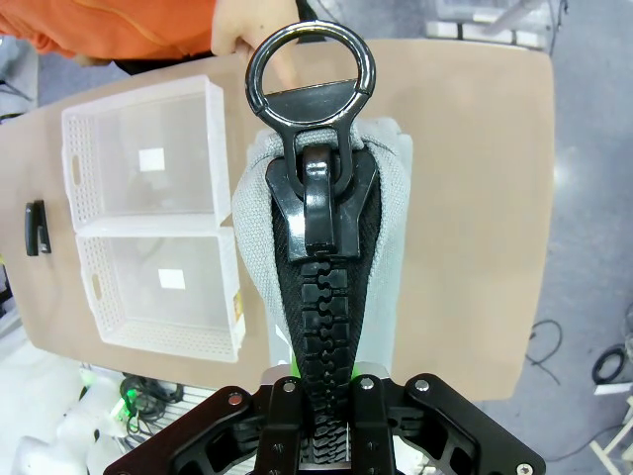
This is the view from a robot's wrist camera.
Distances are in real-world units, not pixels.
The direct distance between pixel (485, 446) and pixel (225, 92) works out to 53.2 centimeters.
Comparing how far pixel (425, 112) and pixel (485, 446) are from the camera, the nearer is pixel (485, 446).
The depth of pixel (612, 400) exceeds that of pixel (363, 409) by 139.8 centimeters.
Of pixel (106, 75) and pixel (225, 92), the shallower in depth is pixel (225, 92).
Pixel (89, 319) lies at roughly 66.6 centimeters from the camera.
